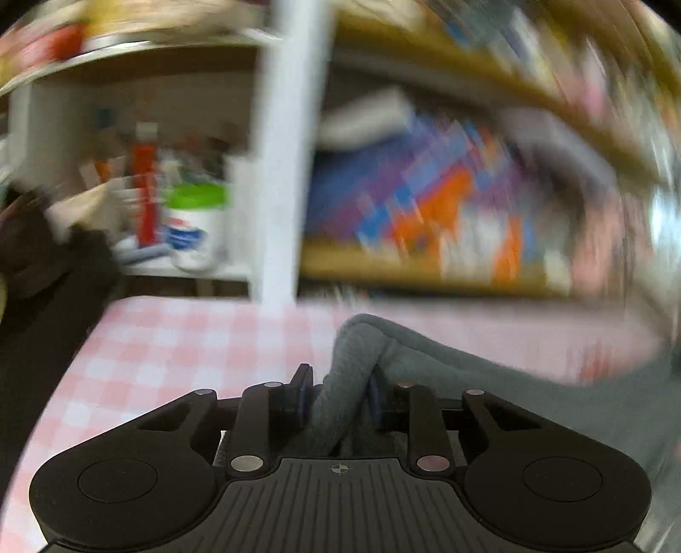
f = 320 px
depth separation pixel x=112, y=400 to pixel x=87, y=248:
8.2 centimetres.
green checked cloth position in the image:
No green checked cloth in this image.
nearer item, the pink checked tablecloth located at x=179, y=340 vs pixel x=116, y=409:
Pixel x=116, y=409.
green lid (x, y):
x=197, y=195
d(pixel x=470, y=185, pixel x=187, y=246):
40.9 centimetres.
